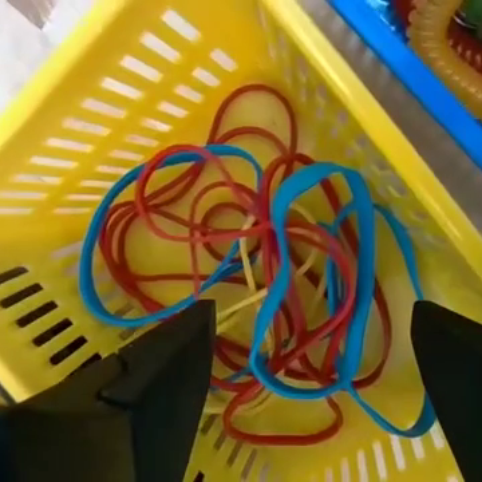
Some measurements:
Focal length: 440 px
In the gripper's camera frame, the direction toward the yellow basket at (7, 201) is up.
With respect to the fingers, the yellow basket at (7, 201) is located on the left.
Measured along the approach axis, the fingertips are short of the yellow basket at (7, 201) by 0.017 meters.
